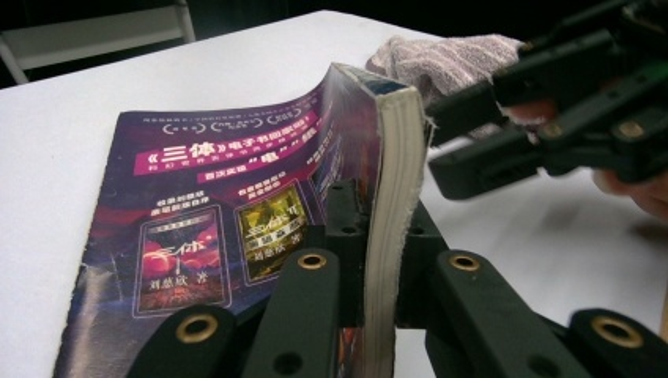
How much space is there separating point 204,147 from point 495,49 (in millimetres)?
232

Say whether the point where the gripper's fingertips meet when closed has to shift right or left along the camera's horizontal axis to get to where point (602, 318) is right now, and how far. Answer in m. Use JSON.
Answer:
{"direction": "right", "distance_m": 0.034}

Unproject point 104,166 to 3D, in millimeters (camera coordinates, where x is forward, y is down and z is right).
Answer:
(245, -17, -165)

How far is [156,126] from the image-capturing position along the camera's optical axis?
266 millimetres

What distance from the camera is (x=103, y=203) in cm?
20.1

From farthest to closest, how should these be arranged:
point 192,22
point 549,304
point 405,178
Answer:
point 192,22, point 549,304, point 405,178

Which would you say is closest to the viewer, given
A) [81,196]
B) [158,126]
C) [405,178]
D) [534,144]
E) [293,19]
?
[405,178]

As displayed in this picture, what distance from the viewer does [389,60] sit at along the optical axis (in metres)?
0.31

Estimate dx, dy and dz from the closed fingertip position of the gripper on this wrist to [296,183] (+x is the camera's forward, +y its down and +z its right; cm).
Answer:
(11.0, -1.1, -3.4)

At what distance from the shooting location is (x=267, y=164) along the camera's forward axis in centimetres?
23.9

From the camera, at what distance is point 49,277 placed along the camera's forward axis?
174 mm

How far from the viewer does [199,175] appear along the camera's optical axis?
22.7 centimetres

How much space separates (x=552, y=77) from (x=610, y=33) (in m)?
0.03

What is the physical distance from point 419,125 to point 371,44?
0.43 metres

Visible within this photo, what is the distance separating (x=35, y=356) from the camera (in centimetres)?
14.5

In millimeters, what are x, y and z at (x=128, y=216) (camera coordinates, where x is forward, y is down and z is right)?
(196, 16, -118)

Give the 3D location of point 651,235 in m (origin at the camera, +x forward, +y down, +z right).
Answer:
(0.202, 0.027, 0.189)

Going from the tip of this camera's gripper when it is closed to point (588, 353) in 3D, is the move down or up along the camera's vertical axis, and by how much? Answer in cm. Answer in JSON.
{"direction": "down", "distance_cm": 1.8}

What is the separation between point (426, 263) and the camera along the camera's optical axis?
7.5 cm

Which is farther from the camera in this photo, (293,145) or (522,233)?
(293,145)

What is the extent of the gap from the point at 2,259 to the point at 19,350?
2.52 inches

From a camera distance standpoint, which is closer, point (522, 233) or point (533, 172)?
point (533, 172)

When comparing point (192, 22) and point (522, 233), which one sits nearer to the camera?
point (522, 233)

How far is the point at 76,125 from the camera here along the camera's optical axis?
11.32 inches

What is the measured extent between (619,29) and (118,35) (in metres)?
1.94

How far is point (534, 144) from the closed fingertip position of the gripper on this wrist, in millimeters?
82

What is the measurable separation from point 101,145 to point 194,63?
6.69 inches
